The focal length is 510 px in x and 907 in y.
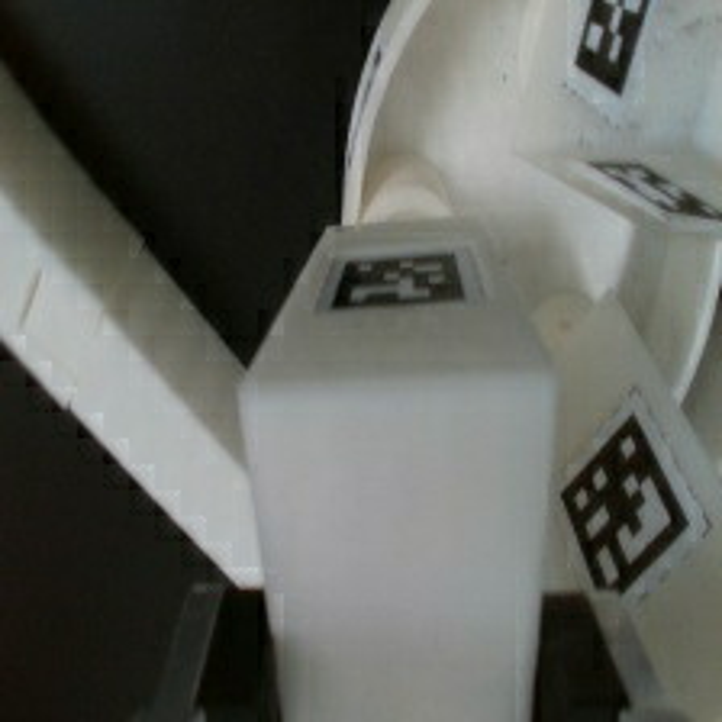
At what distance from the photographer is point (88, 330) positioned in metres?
0.13

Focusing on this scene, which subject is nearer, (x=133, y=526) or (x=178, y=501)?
(x=178, y=501)

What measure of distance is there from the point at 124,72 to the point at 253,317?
0.05 m

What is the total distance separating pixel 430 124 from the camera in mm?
134

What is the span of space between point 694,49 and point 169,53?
5.85 inches

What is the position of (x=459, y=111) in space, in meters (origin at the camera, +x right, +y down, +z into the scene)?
(0.024, -0.036, 0.133)

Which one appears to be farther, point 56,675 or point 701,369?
point 56,675

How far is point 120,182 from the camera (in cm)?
15.4

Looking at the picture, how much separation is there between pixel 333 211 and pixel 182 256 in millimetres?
48

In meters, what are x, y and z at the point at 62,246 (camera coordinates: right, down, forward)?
(-0.078, -0.016, 0.131)

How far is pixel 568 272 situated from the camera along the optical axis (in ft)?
0.54

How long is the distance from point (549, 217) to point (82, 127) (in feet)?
0.46

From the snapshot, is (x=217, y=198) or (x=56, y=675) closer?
(x=217, y=198)

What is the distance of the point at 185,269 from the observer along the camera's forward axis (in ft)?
0.53

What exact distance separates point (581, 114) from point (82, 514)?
7.19 inches

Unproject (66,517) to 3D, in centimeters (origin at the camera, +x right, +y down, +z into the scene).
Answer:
(-10.7, 3.3, 18.3)

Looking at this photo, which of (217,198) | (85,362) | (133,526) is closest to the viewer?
(85,362)

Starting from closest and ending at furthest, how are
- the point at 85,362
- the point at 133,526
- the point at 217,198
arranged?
the point at 85,362, the point at 217,198, the point at 133,526

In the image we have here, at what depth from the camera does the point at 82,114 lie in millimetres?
149

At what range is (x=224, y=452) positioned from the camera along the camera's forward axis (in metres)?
0.14

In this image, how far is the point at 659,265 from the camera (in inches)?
6.46

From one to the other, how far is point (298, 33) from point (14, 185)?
0.08 meters

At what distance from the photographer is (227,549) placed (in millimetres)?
151
